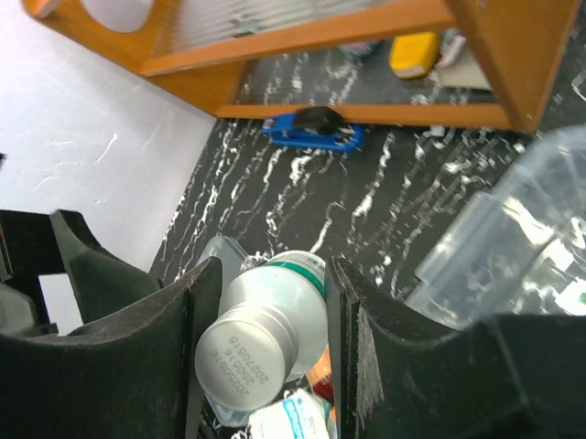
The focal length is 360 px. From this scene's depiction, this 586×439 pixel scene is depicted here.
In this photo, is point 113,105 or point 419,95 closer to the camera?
point 419,95

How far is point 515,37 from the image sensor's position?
22.7cm

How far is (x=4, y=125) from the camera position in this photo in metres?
0.505

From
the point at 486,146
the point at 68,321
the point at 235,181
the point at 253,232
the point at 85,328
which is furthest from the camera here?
the point at 68,321

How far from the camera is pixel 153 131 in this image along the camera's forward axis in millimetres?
631

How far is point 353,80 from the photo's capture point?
45.3 centimetres

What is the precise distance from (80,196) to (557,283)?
65.2 centimetres

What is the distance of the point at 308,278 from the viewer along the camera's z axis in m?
0.148

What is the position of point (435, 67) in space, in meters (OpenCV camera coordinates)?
(0.149, -0.164, 0.377)

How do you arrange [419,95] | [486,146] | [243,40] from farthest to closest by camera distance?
[419,95] → [243,40] → [486,146]

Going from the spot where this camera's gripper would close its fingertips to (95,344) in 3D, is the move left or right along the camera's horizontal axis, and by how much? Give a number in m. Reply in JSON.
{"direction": "left", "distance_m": 0.023}

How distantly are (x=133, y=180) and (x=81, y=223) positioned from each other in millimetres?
381

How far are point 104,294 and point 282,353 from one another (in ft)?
0.672

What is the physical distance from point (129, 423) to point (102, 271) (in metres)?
0.224

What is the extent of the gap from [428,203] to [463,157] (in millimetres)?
53

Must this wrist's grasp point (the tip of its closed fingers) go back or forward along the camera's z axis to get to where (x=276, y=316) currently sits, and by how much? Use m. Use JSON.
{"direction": "back", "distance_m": 0.033}

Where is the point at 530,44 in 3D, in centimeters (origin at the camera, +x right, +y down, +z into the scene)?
(16.4, -12.4, 24.7)

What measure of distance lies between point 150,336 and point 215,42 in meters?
0.396

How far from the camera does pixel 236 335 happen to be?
10.5cm

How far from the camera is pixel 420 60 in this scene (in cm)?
35.9

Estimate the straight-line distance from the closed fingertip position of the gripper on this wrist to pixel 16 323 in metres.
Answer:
0.118

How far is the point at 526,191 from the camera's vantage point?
199 millimetres

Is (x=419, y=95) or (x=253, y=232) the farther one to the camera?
(x=253, y=232)

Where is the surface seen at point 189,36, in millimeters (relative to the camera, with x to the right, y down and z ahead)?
(-132, -237, 454)

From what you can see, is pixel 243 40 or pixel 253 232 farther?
pixel 253 232

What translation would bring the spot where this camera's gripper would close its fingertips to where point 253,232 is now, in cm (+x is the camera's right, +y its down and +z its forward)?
(-4.9, -0.3, 36.4)

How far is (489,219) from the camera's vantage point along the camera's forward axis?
0.657 ft
